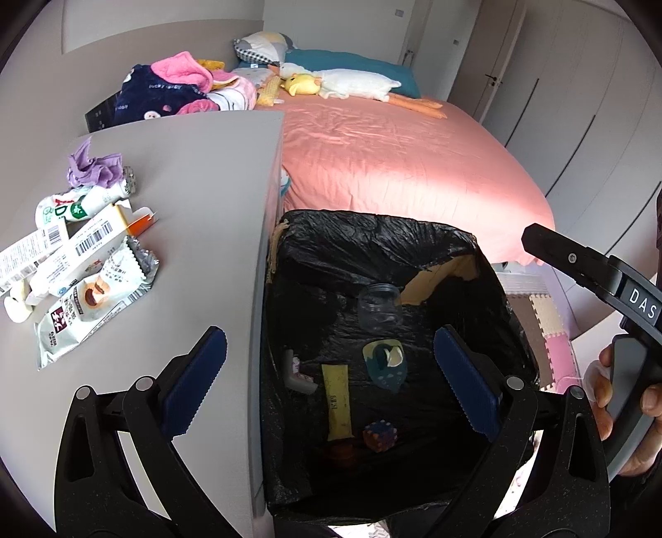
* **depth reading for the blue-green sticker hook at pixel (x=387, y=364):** 42.0 centimeters
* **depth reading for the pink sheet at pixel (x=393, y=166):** 87.8 centimeters
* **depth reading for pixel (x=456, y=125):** 138.5 centimeters
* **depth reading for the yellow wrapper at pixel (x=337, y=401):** 38.0 centimeters
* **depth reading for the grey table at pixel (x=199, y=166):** 25.2 centimeters
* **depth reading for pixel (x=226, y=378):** 13.6 centimeters
